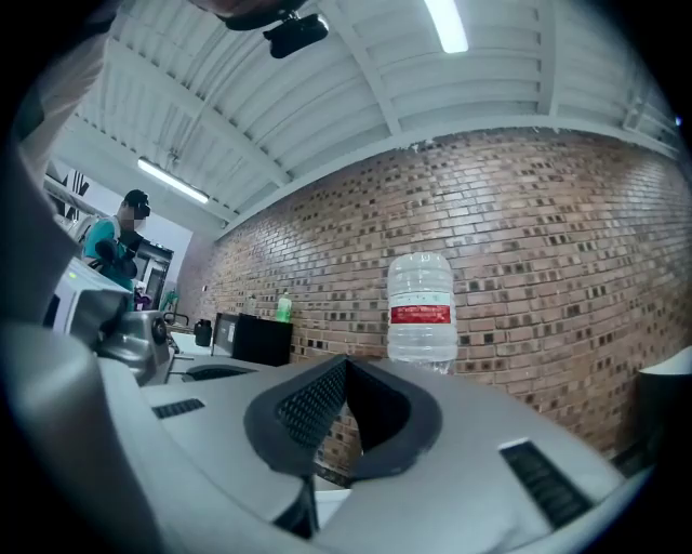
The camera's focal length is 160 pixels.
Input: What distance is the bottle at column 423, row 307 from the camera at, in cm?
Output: 46.5cm
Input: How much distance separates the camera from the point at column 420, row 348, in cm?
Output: 43.5cm
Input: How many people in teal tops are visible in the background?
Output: One person.
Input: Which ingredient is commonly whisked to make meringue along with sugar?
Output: Egg whites.
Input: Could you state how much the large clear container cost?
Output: The photo cannot show that.
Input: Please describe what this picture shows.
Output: The picture shows a fisheye view past a grey and black gripper towards a large clear container with a red and white label in front of a brick wall, with a person in a teal top in the background on the left.
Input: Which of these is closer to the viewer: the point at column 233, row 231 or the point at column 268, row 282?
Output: the point at column 268, row 282
